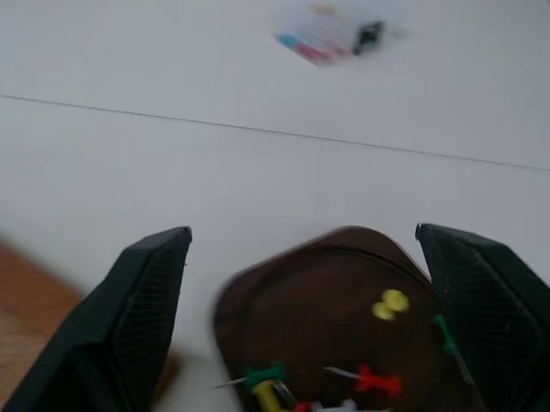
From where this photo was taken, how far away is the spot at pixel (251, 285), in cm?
~16 cm
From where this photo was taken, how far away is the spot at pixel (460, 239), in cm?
~8 cm
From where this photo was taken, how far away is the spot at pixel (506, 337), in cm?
~6 cm
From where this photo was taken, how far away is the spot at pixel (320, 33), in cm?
~35 cm
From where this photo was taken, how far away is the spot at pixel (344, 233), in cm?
~19 cm
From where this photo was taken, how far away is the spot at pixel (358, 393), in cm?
~14 cm
